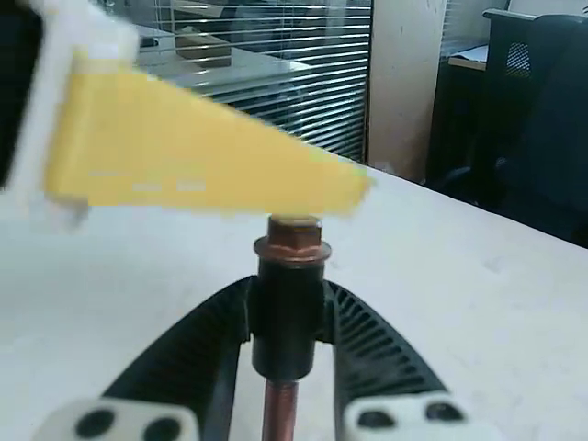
The camera sees the spot at (462, 107) at a depth of one hundred sixty-six centimetres.
The camera's distance to the spot at (348, 23) is greater than its distance to the spot at (378, 202) by sixty centimetres.
Between the spot at (230, 218) and the spot at (239, 86), the one lying at greater depth is the spot at (239, 86).
The spot at (412, 85) is at a depth of one hundred thirty-three centimetres.
The spot at (89, 378) sits twenty-four centimetres from the camera.
Measured in 3D, the distance from the spot at (462, 107) to the spot at (348, 23) is eighty centimetres.
